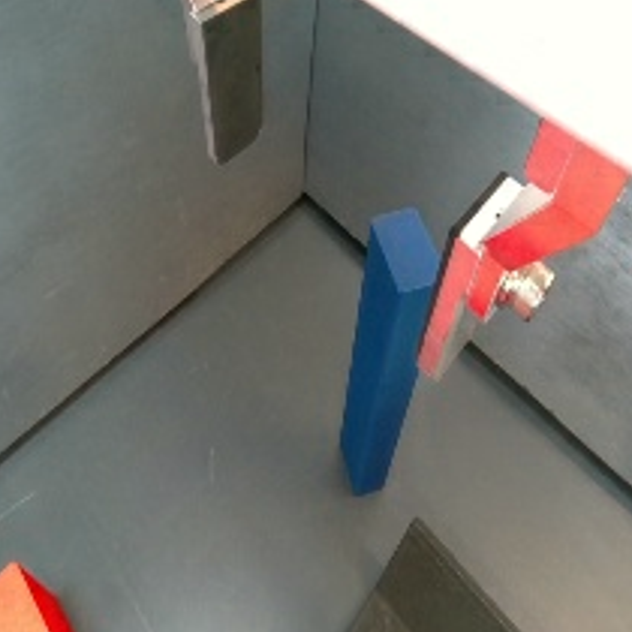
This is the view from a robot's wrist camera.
Estimate the real-world distance between the point at (266, 356) and the point at (209, 458). Reply in plain English. -> ~71mm
Depth estimate for the point at (209, 458), please. Reply in plain English. -> About 306mm from the camera.
Of the point at (118, 603) and the point at (245, 404), which lies nearer to the camera? Reply in plain English. -> It's the point at (118, 603).
Length of the straight line joining the point at (257, 299) and the point at (118, 603)? Reply in plain English. -> 185mm or so.
Tell me how far into the scene the point at (332, 1) sits, measured from the camera. Reply in plain English. -> Roughly 411mm.
is the point at (221, 597) behind the point at (257, 299) depth-wise
True or false? -> false
